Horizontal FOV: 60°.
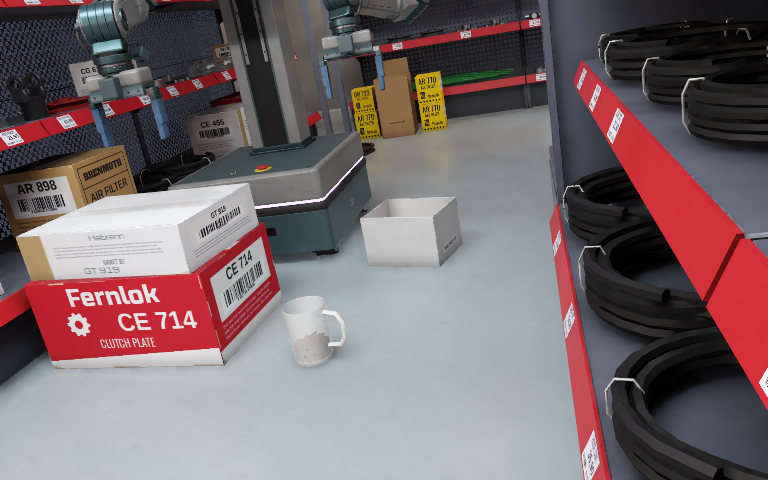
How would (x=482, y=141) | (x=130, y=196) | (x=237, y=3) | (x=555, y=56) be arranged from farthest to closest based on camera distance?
1. (x=482, y=141)
2. (x=237, y=3)
3. (x=130, y=196)
4. (x=555, y=56)

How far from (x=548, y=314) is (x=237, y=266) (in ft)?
2.110

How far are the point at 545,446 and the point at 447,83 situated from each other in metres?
2.914

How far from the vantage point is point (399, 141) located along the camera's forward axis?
3309 millimetres

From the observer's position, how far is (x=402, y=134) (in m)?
3.420

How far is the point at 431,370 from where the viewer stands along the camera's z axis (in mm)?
1172

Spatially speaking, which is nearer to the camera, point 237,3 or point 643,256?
point 643,256

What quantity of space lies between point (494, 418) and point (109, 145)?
0.870 meters

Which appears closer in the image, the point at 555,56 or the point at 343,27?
the point at 555,56

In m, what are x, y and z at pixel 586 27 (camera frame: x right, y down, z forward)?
(0.391, -0.410, 1.287)

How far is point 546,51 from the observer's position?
51.19 inches

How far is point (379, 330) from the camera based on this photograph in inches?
53.43

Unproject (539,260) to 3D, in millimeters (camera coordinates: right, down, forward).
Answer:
(363, 48, 1560)

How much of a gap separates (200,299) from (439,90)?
2.326 metres

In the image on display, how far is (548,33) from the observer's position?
4.227 feet

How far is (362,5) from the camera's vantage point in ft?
4.948

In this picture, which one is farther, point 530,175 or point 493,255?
point 530,175

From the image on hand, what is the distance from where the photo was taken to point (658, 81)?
2.362 feet

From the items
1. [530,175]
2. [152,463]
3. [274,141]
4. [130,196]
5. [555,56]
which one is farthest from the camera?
[530,175]

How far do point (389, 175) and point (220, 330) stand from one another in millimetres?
1437

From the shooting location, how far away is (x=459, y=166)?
258.7 cm

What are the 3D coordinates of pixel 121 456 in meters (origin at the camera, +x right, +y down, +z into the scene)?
(-0.426, 0.352, 1.085)

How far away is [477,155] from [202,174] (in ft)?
3.992
